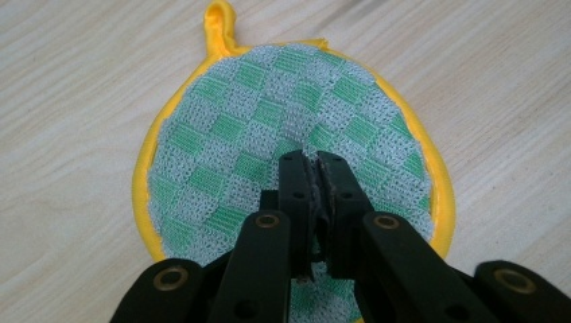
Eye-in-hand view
Input: Not the pixel distance, the real one: how far is the spot at (156, 191) from the round pot holder located at (283, 113)? Round it.
Output: 6 cm
Input: how far away is the round pot holder located at (283, 113) from the camera in this shot
Round it.
Output: 11 cm
Input: How far away from the viewer does the spot at (333, 213) sit? Round it.
Output: 8 cm
Input: Which is closer: the spot at (138, 67), the spot at (309, 133)?
Output: The spot at (309, 133)
